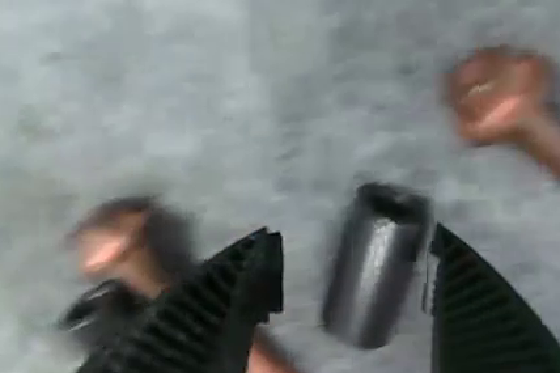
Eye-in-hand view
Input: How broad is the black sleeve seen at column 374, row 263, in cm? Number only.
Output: 1.7
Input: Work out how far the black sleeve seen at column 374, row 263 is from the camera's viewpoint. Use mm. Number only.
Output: 122
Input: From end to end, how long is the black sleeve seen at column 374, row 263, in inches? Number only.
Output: 1.4
